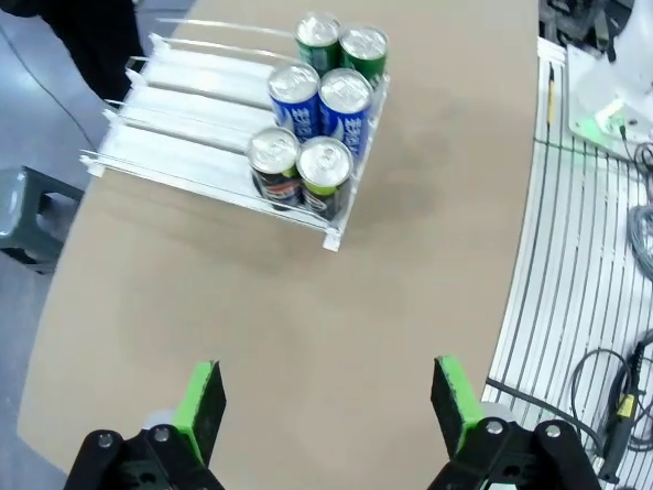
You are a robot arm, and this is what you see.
What depth does the camera see the spot at (x=414, y=278) at? Answer in meters.
0.47 m
What's the distance to the spot at (x=548, y=267) from the camera position? Answer in meters.
0.61 m
Tell me the distance between the spot at (x=567, y=442) and the spot at (x=23, y=344). Answer in meters.
1.88 m
Relative to the camera, is the spot at (x=599, y=229) farther off than the spot at (x=517, y=117)? Return a boolean.
True
